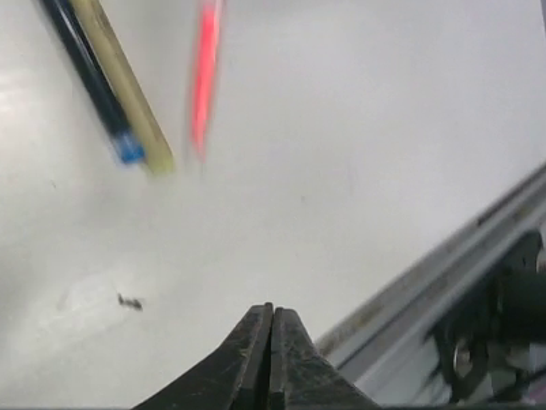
| depth gap the spot at x=463, y=282 vs the spot at x=372, y=367 | 0.08 m |
| nearer the camera, the spot at x=373, y=36 or the spot at x=277, y=226 | The spot at x=277, y=226 |
| sensor-to-spot at x=343, y=57 distance | 0.33 m |
| the spot at x=241, y=217 camera range | 0.26 m |
| the spot at x=27, y=293 camera range | 0.19 m |
| the spot at x=463, y=282 distance from the spot at x=27, y=293 | 0.33 m |
